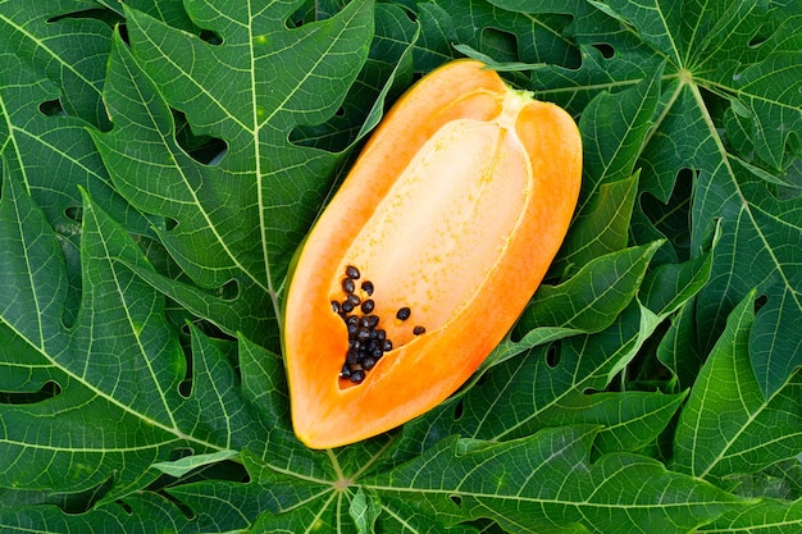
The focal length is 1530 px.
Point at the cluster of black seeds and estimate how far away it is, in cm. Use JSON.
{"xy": [363, 327], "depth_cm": 89.8}
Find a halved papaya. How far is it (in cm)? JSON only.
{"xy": [424, 252], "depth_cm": 92.3}
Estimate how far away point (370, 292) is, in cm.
90.8
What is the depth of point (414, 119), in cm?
89.6
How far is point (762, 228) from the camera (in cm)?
93.9
